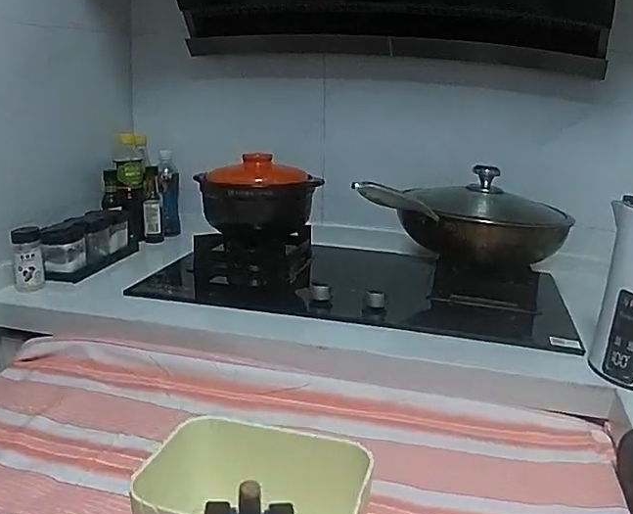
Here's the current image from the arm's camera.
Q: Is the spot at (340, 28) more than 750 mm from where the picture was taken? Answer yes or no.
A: yes
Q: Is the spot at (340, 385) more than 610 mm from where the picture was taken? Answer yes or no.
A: yes
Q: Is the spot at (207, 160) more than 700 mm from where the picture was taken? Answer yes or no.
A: yes
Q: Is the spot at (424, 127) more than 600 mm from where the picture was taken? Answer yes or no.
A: yes
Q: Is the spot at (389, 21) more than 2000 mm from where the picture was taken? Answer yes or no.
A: no
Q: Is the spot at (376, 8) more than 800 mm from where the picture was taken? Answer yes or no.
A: yes
